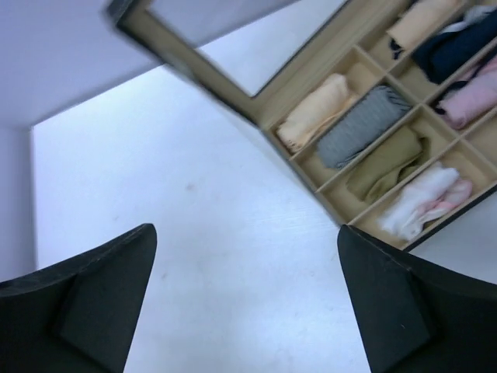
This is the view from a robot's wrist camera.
Q: To centre the grey striped cloth roll in the photo, should the grey striped cloth roll be slid left or right, as seen from the camera?
A: left B: right
A: A: left
Q: Which side edge of the image, right or left, would the grey striped cloth roll reach if pushed sideways along the longest route out?
A: left B: right
A: A: left
